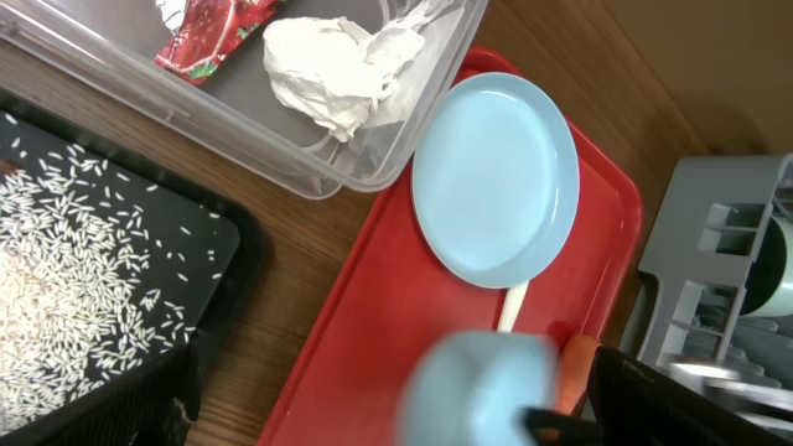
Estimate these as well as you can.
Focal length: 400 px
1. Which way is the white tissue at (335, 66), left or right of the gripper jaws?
left
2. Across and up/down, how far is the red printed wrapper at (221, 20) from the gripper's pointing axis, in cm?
left: 11, up: 8
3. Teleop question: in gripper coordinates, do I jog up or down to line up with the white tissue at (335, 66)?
up
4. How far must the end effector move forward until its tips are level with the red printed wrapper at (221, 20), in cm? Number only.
20
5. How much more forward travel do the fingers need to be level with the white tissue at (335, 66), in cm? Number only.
19
